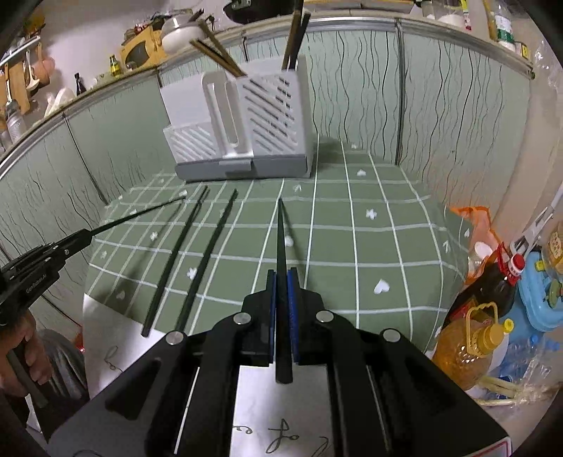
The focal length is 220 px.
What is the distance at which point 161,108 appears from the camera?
2.436 feet

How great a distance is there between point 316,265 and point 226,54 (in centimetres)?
27.3

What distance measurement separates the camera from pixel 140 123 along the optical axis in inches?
26.58

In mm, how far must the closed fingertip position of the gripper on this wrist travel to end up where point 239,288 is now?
85

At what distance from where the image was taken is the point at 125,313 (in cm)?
18.8

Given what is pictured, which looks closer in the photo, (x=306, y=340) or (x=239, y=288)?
(x=306, y=340)

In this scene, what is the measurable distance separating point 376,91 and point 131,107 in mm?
859

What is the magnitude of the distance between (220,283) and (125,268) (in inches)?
6.11

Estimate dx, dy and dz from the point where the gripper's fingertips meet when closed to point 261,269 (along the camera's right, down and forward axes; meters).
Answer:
(-0.019, 0.008, 0.085)

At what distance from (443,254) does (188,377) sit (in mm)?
248

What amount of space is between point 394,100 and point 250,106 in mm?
429

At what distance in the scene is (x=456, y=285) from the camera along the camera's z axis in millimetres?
191

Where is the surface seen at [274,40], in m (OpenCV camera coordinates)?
(-0.013, -0.528, 0.450)

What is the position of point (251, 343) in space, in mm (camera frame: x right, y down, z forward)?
(-10, 43, 70)

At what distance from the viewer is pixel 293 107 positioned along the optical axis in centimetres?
24.7

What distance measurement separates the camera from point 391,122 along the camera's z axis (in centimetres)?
49.3

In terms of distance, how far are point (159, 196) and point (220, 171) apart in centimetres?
13.6

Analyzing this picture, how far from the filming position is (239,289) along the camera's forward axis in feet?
0.657

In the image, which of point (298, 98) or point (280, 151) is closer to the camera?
point (298, 98)

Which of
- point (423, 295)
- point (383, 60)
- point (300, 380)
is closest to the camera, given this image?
point (300, 380)

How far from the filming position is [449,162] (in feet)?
1.529

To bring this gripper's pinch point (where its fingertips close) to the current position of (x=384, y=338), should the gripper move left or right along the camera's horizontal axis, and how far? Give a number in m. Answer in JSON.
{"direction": "right", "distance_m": 0.037}

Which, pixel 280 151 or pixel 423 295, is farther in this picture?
pixel 280 151

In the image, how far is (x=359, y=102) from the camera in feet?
1.636

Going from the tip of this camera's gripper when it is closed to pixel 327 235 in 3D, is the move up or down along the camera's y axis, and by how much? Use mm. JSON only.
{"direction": "up", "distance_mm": 25}

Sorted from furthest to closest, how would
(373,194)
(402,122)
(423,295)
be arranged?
1. (402,122)
2. (373,194)
3. (423,295)

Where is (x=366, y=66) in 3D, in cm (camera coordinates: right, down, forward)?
(22.6, -41.1, 41.8)
